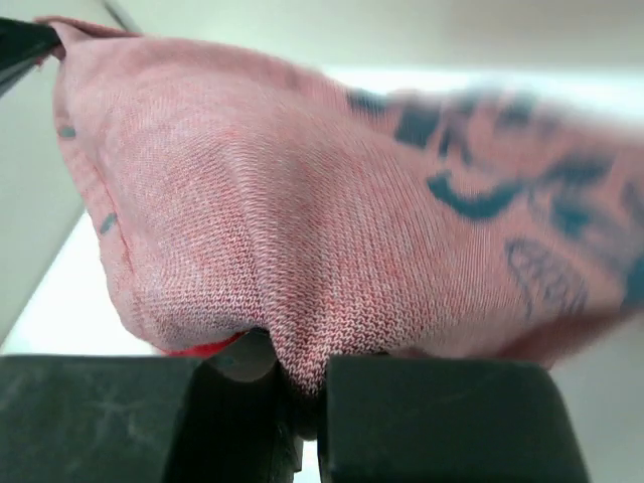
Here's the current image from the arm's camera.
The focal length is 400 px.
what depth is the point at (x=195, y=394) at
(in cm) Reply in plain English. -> From the lens, the point at (x=195, y=394) is about 3.4 centimetres away.
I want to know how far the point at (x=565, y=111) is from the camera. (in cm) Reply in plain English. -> The distance between the lens and the point at (x=565, y=111) is 58.1 centimetres.
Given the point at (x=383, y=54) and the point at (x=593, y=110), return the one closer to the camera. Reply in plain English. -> Out of the point at (x=383, y=54) and the point at (x=593, y=110), closest to the camera is the point at (x=593, y=110).
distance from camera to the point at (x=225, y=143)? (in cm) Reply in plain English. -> The depth of the point at (x=225, y=143) is 12.9 centimetres.
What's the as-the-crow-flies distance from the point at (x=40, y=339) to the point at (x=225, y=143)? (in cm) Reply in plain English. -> The distance separating the point at (x=40, y=339) and the point at (x=225, y=143) is roughly 75.7 centimetres.
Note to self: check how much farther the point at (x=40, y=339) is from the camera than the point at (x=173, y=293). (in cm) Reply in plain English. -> The difference in camera distance, the point at (x=40, y=339) minus the point at (x=173, y=293), is 57.9 centimetres.
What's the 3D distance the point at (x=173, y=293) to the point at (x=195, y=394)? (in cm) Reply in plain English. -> In the real scene, the point at (x=173, y=293) and the point at (x=195, y=394) are separated by 8.4 centimetres, point to point.
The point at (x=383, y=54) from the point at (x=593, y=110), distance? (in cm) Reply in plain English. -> Between the point at (x=383, y=54) and the point at (x=593, y=110), the distance is 34.0 centimetres.
